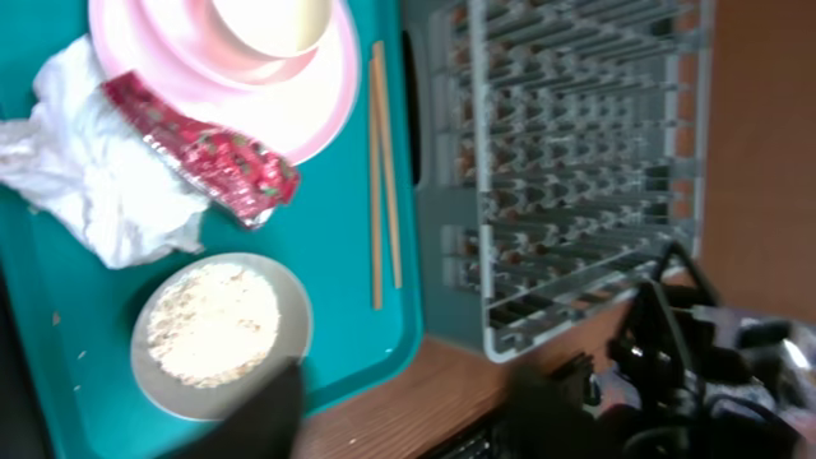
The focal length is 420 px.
Find: distance between gripper tips and the teal tray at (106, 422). Use mm. Answer in a sentence.

It's 307 mm.

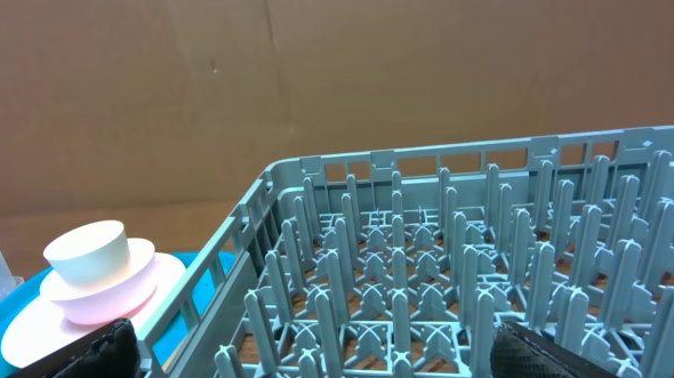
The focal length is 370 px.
Find: distance between gripper tips and the pink plate at (40, 331). Use mm. Answer in a sentence.

It's 413 mm.

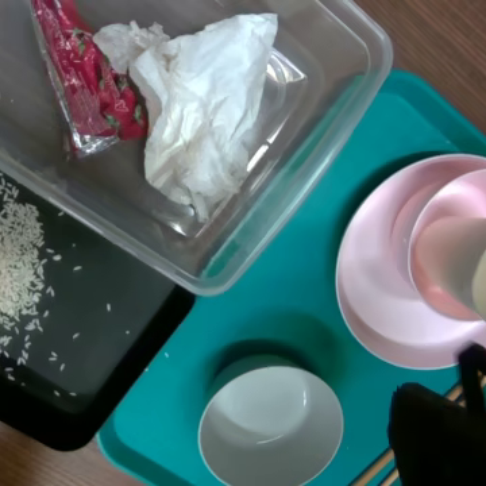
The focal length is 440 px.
Find: distance between gripper tips and the teal tray at (276, 311). Use mm. Answer in a sentence.

It's 302 mm.

